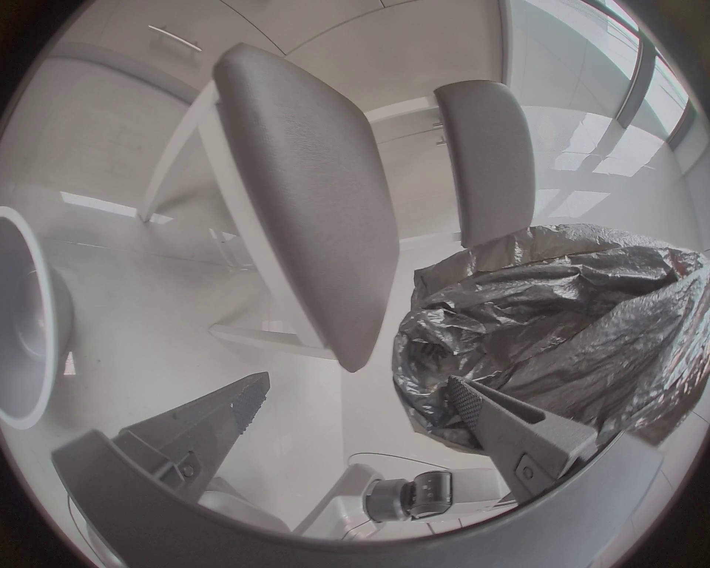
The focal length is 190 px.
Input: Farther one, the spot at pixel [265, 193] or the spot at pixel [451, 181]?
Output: The spot at pixel [451, 181]
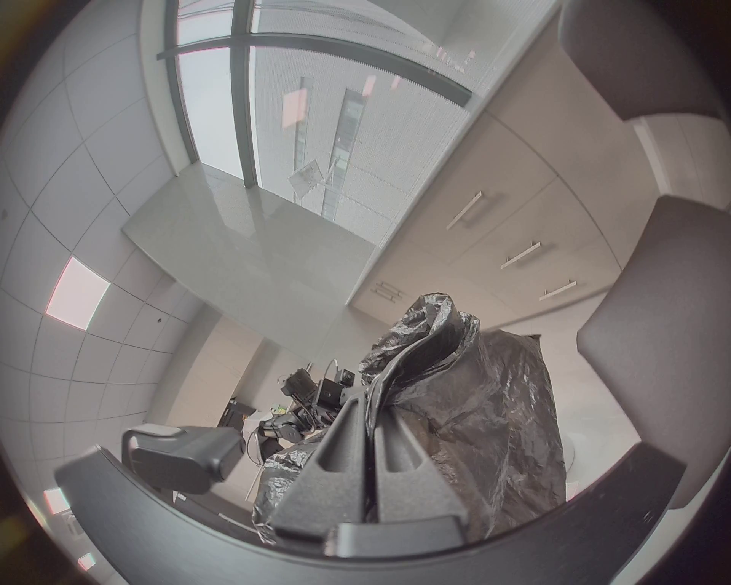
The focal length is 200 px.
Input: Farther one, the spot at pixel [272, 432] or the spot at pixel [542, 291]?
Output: The spot at pixel [542, 291]
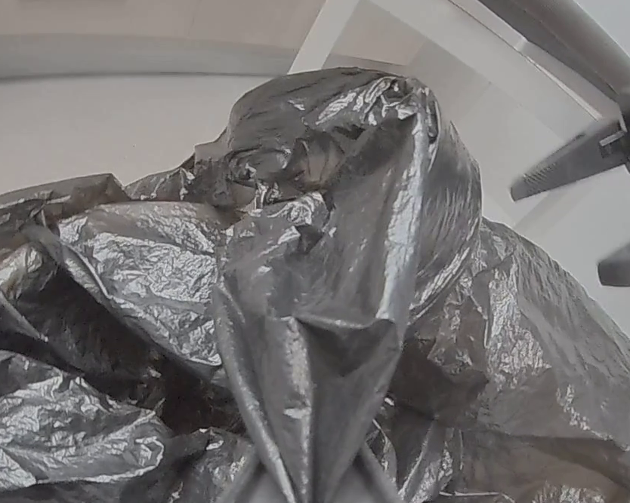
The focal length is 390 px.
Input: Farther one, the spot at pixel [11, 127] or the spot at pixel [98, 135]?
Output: The spot at pixel [98, 135]
